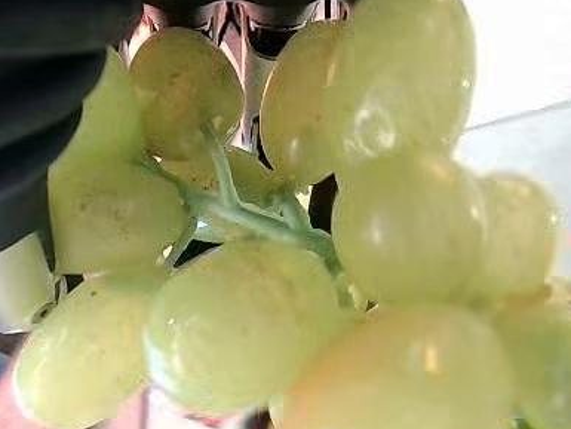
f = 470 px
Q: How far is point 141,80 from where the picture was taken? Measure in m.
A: 0.101
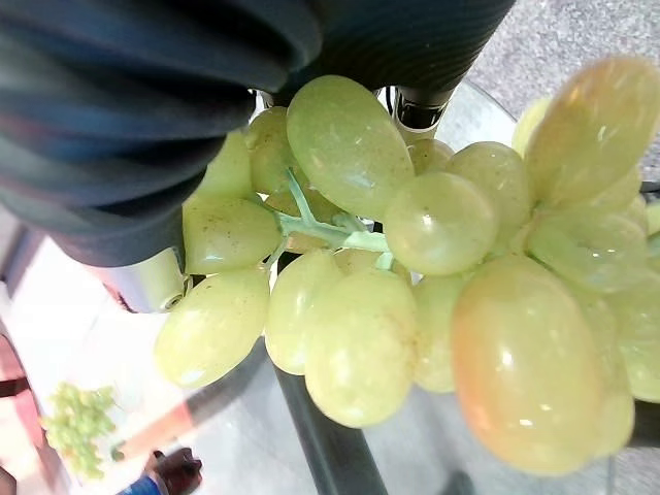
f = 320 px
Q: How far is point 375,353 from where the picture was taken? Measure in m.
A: 0.069
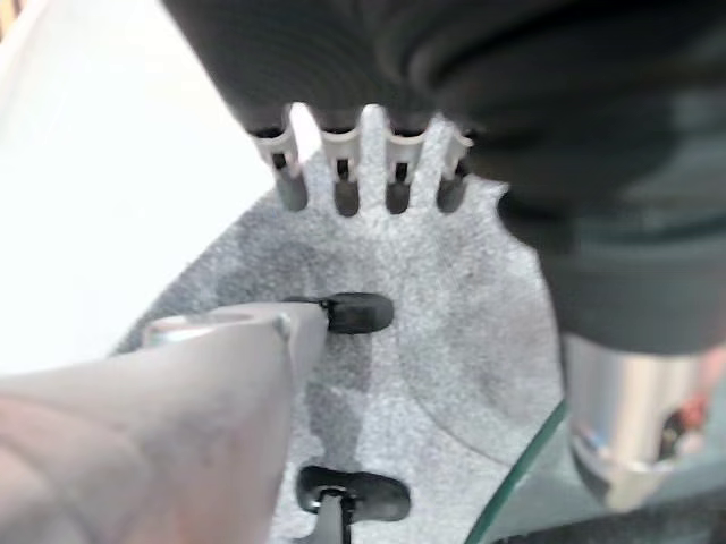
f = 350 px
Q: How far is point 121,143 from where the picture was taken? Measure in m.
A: 0.595
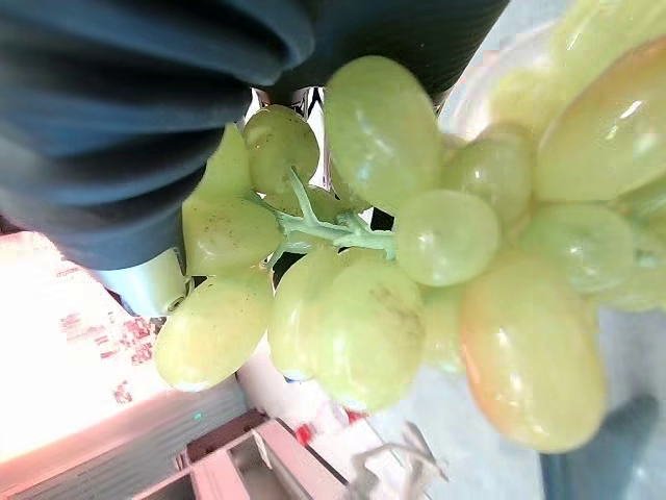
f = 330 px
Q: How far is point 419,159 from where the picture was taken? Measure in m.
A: 0.075
